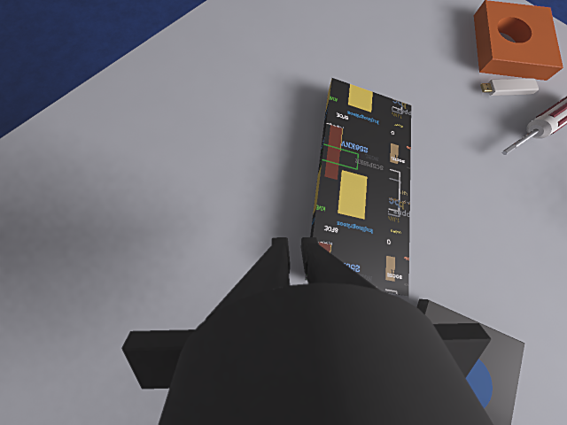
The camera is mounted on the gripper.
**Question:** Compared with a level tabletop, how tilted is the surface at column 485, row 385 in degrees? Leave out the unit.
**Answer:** 0

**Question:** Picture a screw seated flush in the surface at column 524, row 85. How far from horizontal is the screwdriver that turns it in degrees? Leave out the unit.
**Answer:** 87

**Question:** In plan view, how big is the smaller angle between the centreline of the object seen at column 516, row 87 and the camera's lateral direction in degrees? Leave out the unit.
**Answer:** 3

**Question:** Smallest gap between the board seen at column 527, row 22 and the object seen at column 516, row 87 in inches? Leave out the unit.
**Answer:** 0.2

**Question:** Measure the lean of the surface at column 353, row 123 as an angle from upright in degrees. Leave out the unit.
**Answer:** 76

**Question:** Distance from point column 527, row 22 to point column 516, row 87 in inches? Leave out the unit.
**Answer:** 2.5

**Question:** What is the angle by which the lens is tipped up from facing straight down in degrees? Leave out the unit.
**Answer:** 16

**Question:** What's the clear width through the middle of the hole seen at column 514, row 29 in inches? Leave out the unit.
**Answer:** 1.1

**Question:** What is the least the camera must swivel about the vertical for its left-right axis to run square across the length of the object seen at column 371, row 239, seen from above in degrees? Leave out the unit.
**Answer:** 4

